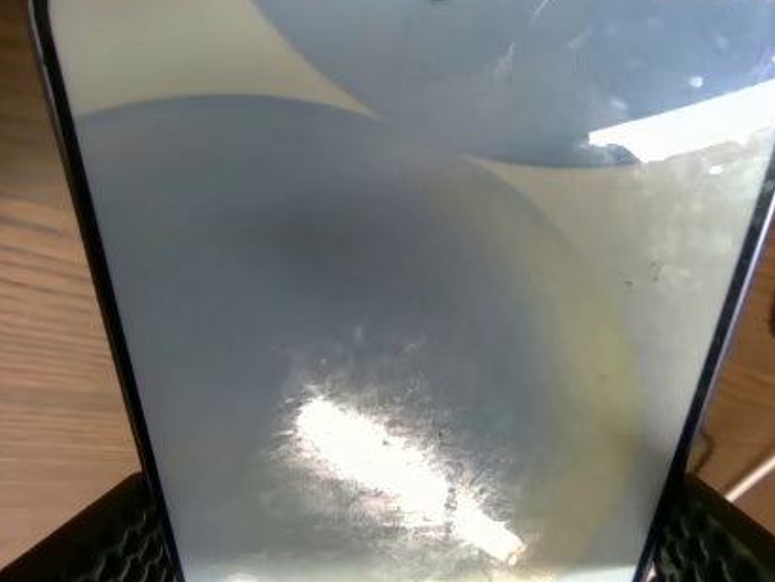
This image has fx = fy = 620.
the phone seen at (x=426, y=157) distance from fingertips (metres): 0.06
